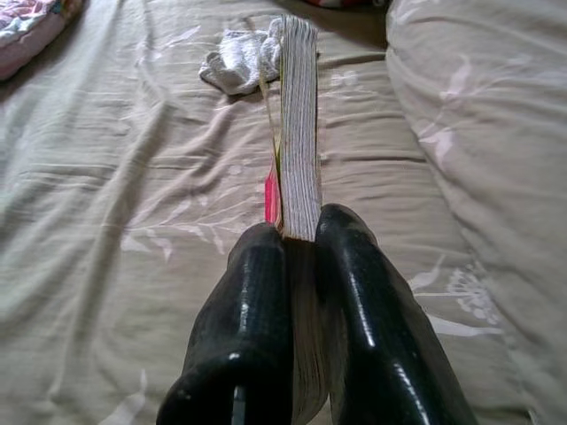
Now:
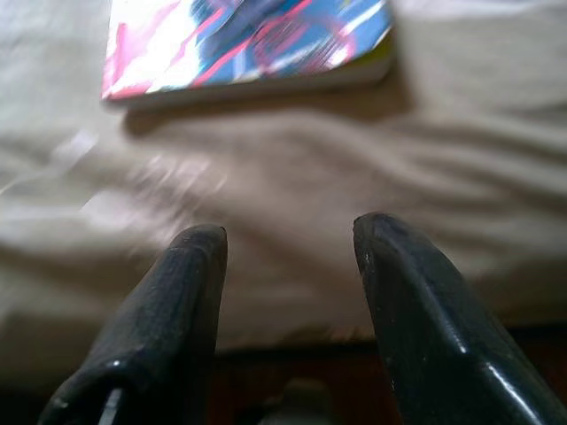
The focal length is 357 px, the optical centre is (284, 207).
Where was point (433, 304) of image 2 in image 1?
on the gripper
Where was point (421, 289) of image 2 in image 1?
on the gripper
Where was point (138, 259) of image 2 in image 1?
out of view
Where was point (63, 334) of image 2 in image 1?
out of view
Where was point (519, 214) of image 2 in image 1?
out of view
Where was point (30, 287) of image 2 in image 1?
out of view
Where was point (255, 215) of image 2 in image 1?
out of view
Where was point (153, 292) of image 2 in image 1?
on the gripper
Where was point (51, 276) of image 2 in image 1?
out of view
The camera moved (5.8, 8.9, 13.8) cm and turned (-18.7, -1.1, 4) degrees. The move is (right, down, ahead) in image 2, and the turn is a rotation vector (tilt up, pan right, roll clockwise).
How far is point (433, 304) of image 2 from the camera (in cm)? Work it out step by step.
In image 1: it moves with the camera, so can't triangulate
Depth ≈ 6.0 cm
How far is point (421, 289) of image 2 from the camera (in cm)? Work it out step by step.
In image 1: it moves with the camera, so can't triangulate
Depth ≈ 6.3 cm
